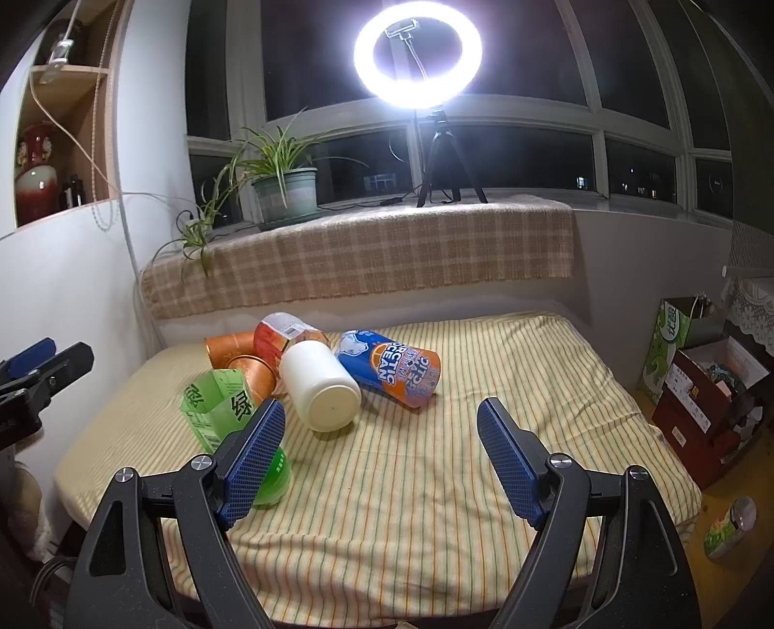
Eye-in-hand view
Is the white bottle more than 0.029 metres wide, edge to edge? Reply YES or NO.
YES
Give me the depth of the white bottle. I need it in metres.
0.279 metres
